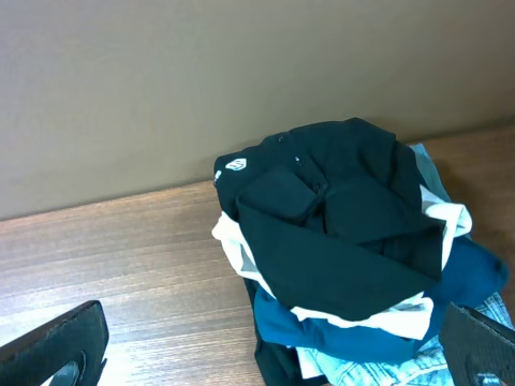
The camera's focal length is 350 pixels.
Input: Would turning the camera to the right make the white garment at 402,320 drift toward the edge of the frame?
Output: no
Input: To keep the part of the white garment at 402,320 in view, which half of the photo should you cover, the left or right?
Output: left
